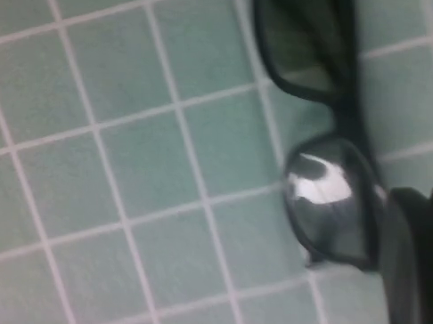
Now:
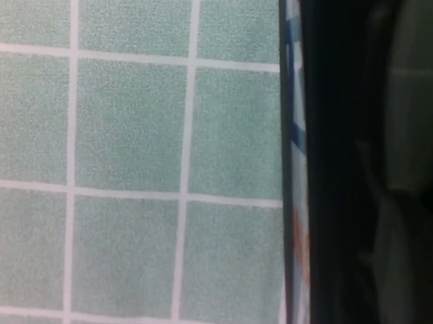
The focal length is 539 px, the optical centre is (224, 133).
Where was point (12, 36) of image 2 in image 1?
out of view
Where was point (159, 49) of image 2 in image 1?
out of view
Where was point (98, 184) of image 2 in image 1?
out of view
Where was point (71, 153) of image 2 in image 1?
out of view
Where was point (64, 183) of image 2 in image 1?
out of view
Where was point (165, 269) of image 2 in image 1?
out of view
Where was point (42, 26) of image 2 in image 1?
out of view
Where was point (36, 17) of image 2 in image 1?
out of view
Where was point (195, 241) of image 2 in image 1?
out of view
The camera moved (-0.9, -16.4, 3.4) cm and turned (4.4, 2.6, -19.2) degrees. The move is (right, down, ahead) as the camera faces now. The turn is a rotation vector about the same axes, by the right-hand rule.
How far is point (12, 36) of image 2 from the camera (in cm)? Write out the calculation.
In image 1: out of view, so can't triangulate
Estimated depth ~ 19.3 cm
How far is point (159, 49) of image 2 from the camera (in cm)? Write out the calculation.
In image 1: out of view, so can't triangulate
Estimated depth ~ 19.3 cm
